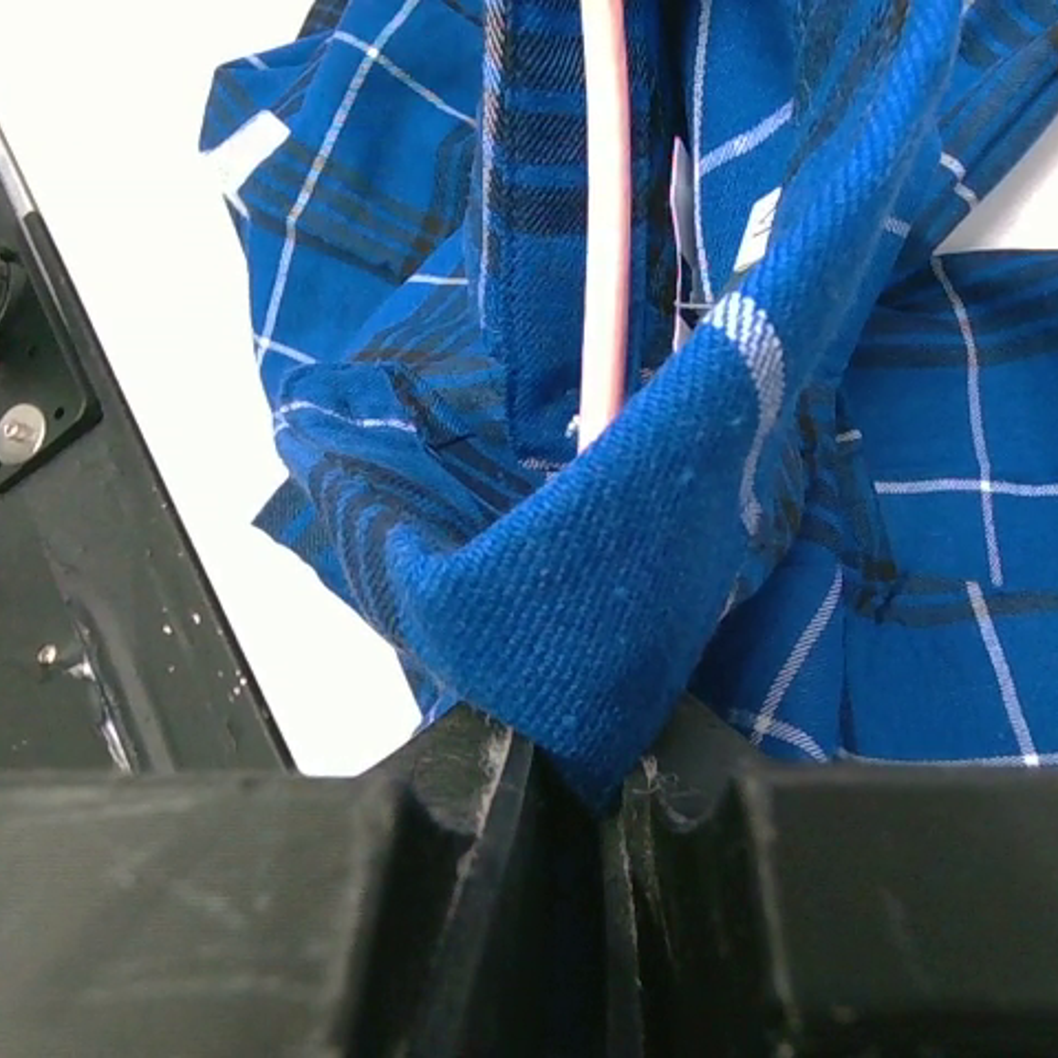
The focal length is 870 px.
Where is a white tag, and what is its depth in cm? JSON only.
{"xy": [261, 133], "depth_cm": 32.5}
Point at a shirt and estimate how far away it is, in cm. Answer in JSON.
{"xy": [926, 512], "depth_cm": 26.1}
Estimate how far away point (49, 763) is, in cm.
36.0
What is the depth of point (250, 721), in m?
0.341
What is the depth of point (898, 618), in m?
0.256
